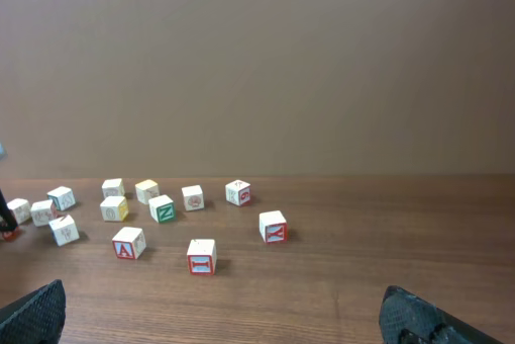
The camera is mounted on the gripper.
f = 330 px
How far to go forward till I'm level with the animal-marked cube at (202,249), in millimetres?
Approximately 243 mm
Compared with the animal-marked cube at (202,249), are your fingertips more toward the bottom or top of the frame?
Bottom
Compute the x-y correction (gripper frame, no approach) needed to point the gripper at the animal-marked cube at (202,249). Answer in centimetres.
Left by 2.6 cm, down by 15.9 cm
